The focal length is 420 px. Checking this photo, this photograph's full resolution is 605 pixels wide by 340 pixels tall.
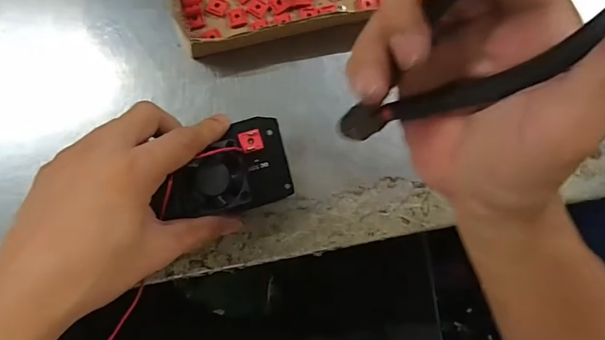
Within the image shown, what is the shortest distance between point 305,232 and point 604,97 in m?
0.192

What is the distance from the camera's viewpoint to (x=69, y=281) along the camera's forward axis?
18.4 cm

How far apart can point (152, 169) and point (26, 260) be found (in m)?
0.071

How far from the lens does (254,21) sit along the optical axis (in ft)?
0.986

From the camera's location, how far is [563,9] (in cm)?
15.7

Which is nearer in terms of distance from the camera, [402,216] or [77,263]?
[77,263]

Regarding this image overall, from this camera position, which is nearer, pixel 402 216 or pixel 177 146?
pixel 177 146

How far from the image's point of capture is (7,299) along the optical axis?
17.9 cm

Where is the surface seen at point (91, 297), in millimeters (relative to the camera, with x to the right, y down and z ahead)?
(-102, 61, 195)

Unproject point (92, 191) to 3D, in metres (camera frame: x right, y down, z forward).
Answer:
(-0.100, 0.010, 0.191)

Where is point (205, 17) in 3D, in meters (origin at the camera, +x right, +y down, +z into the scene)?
(-0.072, -0.112, 0.296)

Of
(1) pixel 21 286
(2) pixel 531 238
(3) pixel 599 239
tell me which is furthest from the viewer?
(3) pixel 599 239

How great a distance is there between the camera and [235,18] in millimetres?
296

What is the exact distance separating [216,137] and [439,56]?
0.430 feet

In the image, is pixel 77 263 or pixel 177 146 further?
pixel 177 146

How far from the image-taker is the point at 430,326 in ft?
1.855

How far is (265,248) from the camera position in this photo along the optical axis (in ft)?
0.954

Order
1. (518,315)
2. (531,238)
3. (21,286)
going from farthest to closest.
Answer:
(518,315) → (531,238) → (21,286)

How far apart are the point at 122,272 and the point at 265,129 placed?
4.90 inches

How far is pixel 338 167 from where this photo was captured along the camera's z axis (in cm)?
30.5

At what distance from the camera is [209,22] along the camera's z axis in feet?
0.969

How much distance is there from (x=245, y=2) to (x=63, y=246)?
207 mm

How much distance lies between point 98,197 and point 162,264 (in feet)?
0.173
